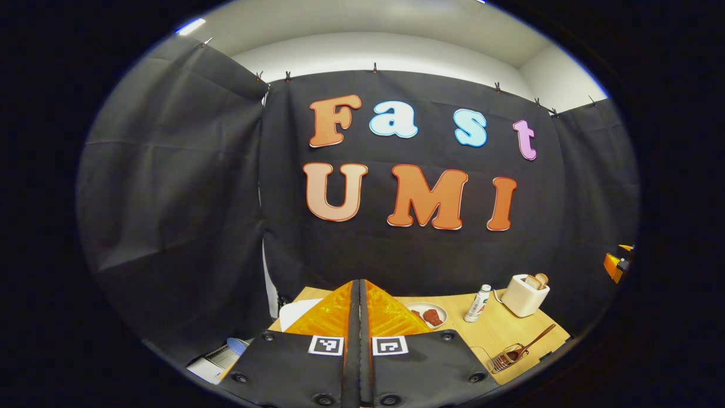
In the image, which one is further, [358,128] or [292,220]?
[292,220]

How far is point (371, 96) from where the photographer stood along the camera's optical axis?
0.787 meters

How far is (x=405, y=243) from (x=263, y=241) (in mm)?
763

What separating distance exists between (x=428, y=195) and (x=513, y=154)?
22.61 inches

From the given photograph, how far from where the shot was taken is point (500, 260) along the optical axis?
0.747m

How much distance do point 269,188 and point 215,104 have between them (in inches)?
22.32

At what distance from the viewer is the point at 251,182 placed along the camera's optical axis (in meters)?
0.844

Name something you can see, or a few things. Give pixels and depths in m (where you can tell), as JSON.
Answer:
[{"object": "rice cooker", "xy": [294, 313]}, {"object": "wooden spoon", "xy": [543, 334]}, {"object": "wooden table", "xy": [499, 326]}, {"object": "wire chopstick holder", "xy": [504, 359]}, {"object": "small bottle", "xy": [478, 303], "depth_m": 0.519}, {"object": "plate", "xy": [429, 315], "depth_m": 0.577}]

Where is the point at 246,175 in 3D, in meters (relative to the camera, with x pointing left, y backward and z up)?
(0.578, -0.802, 0.158)

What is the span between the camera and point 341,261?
88.9 cm

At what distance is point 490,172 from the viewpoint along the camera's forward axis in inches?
29.52

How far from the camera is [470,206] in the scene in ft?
2.514

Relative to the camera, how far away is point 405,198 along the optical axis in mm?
796

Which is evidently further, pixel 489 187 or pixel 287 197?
pixel 287 197

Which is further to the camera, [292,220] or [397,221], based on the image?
[292,220]

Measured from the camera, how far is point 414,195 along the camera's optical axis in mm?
789

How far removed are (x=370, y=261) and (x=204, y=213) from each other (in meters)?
0.774

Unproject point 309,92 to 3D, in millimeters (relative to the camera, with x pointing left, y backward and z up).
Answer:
(280, -815, 674)
